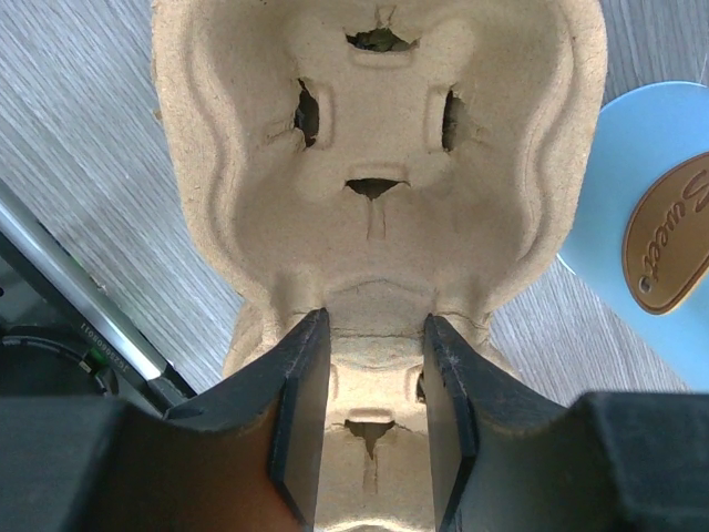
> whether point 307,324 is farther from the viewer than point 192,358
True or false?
False
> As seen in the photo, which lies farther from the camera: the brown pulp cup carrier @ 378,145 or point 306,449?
The brown pulp cup carrier @ 378,145
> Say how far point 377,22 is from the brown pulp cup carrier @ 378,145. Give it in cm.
3.7 centimeters
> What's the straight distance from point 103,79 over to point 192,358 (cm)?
14.0 centimeters
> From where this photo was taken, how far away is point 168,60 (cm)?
10.9 centimeters
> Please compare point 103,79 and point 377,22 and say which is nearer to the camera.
Point 377,22
